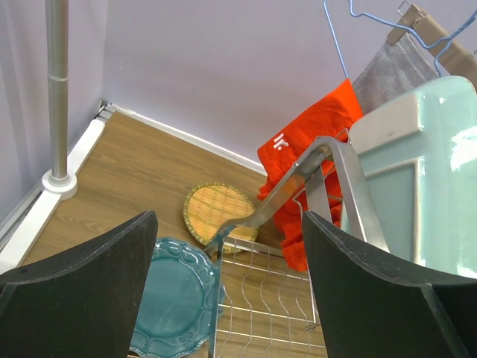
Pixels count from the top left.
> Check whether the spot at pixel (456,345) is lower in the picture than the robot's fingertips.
yes
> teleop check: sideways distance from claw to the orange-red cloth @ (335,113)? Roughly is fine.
right by 17 centimeters
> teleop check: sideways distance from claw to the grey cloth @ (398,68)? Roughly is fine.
right by 25 centimeters
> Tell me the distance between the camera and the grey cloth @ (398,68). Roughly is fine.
45 centimeters
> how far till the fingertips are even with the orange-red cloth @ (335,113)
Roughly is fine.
32 centimeters
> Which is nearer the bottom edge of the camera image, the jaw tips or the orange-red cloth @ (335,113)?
the jaw tips
